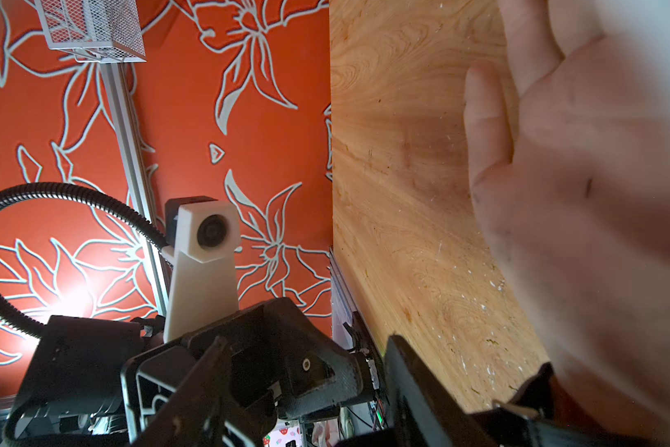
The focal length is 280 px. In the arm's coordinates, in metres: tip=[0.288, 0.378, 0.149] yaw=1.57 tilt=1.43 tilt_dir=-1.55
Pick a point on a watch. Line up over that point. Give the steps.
Watch: at (540, 420)
Where the gripper would land: (637, 308)
Offset right in the picture ≈ 0.028 m (as if seen from straight overhead; perspective puts the point's pixel left of the landing spot)
Offset up in the picture ≈ -0.001 m
Picture right, in the arm's axes = (cos(yaw), sin(yaw)) = (cos(1.57), sin(1.57)) = (0.001, 1.000)
Picture up, in the arm's axes = (-sin(yaw), cos(yaw)) = (-1.000, 0.001)
Move = offset right × picture right + offset up × picture up = 0.028 × (0.001, 1.000) + (-0.001) × (-1.000, 0.001) = (0.001, 0.028) m
Target = tip + move = (0.288, 0.378) + (0.001, 0.028) = (0.289, 0.406) m
Distance to move = √(0.001² + 0.028²) = 0.028 m
Lined up before moving (within 0.02 m)? 0.028 ≥ 0.02, so no
